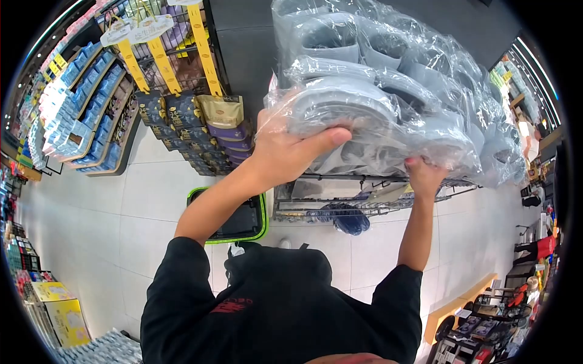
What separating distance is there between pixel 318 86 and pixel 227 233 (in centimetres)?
151.8

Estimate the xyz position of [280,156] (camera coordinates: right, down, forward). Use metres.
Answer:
(-0.003, -0.031, 0.191)

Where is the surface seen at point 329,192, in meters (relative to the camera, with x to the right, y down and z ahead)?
(0.157, 0.022, 0.627)

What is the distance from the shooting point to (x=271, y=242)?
59.70 inches

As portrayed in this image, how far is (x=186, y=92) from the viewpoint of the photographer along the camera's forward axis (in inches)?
24.08

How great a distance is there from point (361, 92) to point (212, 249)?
1.631 m

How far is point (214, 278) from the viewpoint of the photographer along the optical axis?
1435mm

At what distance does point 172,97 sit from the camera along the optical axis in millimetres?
612

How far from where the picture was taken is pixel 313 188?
632mm

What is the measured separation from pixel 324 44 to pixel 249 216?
1.374 metres

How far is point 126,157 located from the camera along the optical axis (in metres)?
1.635

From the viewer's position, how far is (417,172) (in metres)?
0.208

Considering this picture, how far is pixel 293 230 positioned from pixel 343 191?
111.4 centimetres

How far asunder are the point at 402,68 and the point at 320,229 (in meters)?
1.519

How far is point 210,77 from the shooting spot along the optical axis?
549mm

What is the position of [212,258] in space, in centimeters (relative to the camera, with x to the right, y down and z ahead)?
(-63.5, 64.0, 147.2)

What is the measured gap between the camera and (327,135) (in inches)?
6.27

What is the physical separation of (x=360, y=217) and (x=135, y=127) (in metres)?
2.667
